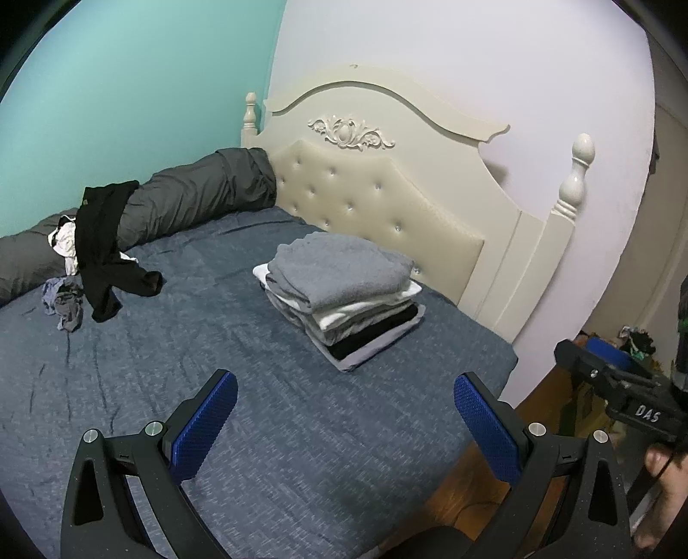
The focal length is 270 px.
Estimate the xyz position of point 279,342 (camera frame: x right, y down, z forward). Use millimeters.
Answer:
(-147, 120, 561)

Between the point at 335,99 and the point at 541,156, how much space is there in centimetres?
66.4

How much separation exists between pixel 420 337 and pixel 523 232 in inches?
14.39

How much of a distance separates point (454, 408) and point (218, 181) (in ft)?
3.627

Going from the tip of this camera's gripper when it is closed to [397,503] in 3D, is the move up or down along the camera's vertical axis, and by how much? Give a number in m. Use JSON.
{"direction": "down", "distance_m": 0.301}

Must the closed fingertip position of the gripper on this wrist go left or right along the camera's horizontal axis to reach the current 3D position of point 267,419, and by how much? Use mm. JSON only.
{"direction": "left", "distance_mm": 139}

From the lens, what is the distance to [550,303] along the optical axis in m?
0.579

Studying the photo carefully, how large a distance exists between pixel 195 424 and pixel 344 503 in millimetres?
360

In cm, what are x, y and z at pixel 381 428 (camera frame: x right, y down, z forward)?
(6.2, 24.7, 41.3)

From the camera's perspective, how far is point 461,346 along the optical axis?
57.3 centimetres

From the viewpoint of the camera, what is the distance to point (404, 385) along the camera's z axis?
1.607ft

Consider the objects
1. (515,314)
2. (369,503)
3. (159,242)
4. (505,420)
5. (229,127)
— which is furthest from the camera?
(229,127)

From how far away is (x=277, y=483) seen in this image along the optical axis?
1.020ft

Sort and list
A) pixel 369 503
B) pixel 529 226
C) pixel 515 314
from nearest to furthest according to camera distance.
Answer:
pixel 369 503, pixel 529 226, pixel 515 314

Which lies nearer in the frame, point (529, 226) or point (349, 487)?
point (349, 487)

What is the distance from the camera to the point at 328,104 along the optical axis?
2.447 feet

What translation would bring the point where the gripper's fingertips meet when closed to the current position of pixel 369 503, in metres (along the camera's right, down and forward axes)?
(0.036, 0.292, 0.170)

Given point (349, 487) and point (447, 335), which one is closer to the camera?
point (349, 487)

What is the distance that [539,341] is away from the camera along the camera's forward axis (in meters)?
0.633

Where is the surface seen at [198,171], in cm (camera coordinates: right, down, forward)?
(-63.2, -50.0, 91.3)

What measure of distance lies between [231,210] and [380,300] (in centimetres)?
85.1

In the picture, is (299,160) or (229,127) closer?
(299,160)

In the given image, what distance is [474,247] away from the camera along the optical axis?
0.618 meters

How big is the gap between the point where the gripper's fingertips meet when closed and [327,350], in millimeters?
416

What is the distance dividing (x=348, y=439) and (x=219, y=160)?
113.3cm

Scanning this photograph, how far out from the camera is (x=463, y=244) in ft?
2.080

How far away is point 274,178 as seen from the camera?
1040 mm
